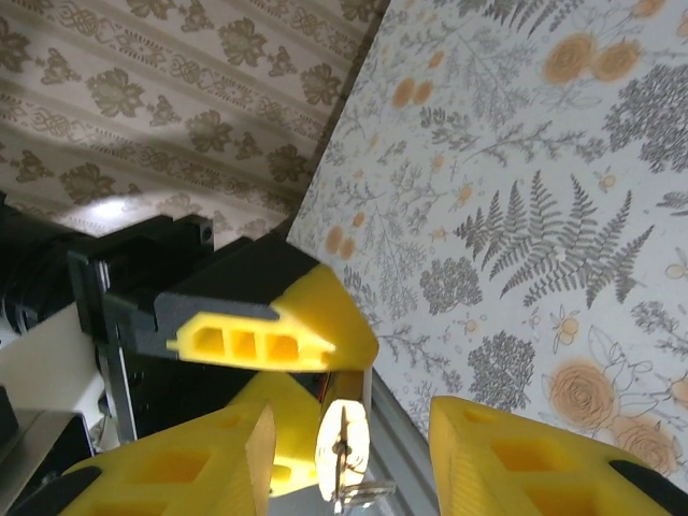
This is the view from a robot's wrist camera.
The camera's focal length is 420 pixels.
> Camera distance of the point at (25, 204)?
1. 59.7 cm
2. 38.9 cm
1
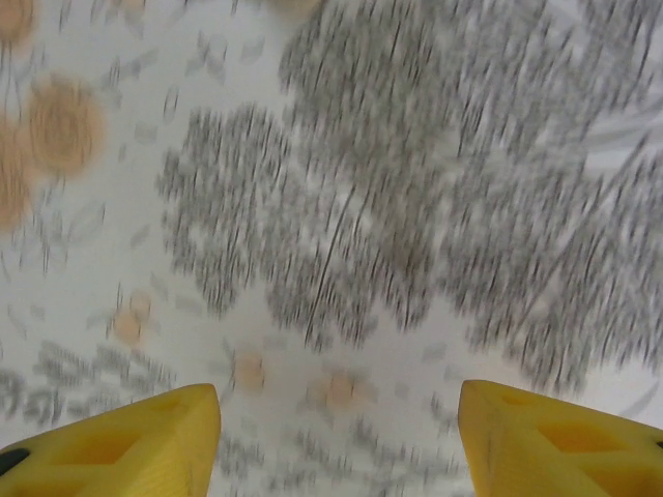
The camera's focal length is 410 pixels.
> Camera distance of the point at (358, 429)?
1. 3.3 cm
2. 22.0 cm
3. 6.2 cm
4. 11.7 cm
4
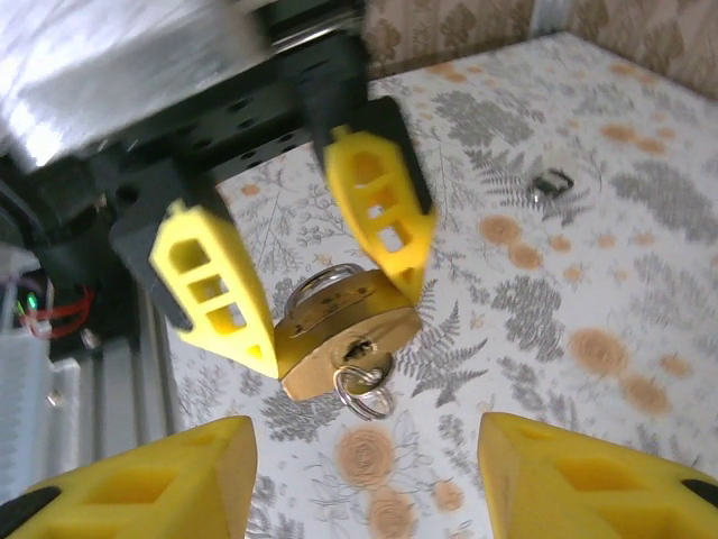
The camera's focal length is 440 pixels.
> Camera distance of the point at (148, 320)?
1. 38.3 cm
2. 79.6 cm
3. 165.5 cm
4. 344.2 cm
1
